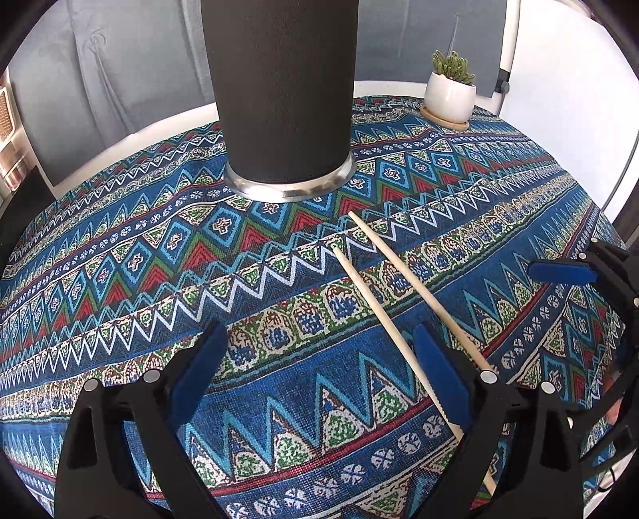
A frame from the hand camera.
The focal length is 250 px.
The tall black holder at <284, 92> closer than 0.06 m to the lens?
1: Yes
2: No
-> 2
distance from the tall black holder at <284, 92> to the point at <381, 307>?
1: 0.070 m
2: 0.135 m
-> 2
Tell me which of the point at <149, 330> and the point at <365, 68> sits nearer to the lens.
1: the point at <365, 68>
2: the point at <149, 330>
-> 2
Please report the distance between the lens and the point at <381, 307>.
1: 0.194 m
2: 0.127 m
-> 2
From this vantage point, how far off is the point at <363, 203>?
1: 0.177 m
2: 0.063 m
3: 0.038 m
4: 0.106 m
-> 1
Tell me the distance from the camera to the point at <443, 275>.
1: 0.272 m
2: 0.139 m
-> 2
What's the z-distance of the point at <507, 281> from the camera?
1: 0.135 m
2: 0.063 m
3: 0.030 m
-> 1
